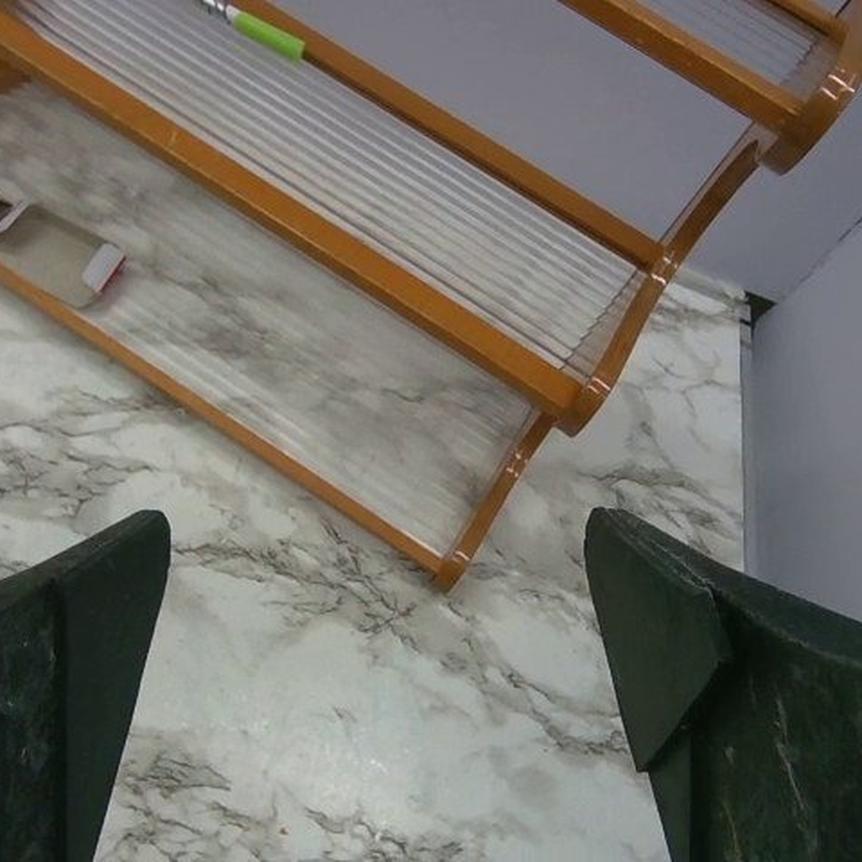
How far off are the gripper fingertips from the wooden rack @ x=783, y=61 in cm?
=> 24.7cm
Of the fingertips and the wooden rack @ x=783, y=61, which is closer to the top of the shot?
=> the wooden rack @ x=783, y=61
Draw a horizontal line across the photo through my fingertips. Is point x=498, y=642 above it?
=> no
